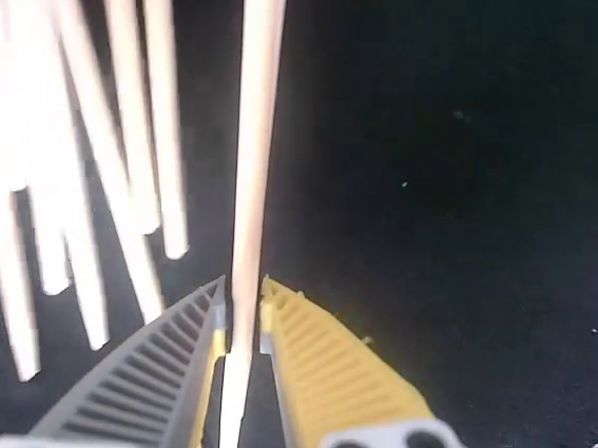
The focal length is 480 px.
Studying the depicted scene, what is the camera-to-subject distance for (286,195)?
0.149 metres

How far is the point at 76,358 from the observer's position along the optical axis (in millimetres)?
171

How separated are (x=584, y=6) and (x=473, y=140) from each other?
0.142 feet

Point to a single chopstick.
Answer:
(257, 134)

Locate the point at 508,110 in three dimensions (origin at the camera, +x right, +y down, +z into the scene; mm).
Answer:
(60, -33, 139)

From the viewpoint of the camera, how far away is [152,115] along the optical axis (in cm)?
13.6

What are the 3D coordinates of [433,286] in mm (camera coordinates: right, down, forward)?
(46, 21, 166)

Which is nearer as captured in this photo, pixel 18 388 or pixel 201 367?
pixel 201 367

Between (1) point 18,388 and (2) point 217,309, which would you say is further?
(1) point 18,388

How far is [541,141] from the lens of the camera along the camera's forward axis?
5.66 inches

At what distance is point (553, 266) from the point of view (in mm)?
164

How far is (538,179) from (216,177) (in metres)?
0.098

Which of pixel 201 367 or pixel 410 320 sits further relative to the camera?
pixel 410 320

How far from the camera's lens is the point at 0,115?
5.26 inches

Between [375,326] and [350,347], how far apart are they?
7.2 centimetres

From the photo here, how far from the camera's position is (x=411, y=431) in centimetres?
7.7

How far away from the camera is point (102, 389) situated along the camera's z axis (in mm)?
86

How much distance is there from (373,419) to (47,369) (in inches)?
5.50
